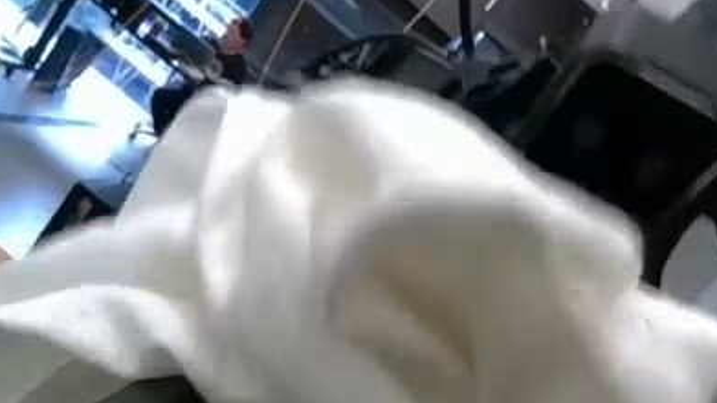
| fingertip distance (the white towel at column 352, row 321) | 3.5 cm. |
